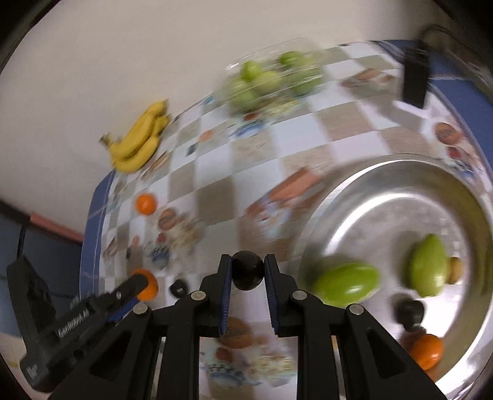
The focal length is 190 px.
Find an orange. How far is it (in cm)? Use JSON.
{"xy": [146, 204], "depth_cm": 29.6}
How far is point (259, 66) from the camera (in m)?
0.273
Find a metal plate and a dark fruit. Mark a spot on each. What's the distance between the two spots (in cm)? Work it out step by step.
Metal plate: at (372, 218), depth ≈ 15.3 cm
Dark fruit: at (247, 264), depth ≈ 12.0 cm
Difference in the image plane ≈ 12.5 cm
Depth difference = 15.3 - 12.0 = 3.3 cm
Distance = sqrt(difference in the image plane^2 + depth difference^2) = sqrt(12.5^2 + 3.3^2) = 12.9 cm
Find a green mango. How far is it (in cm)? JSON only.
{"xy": [353, 282], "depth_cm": 12.2}
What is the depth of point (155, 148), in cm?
39.5
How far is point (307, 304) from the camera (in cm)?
7.0
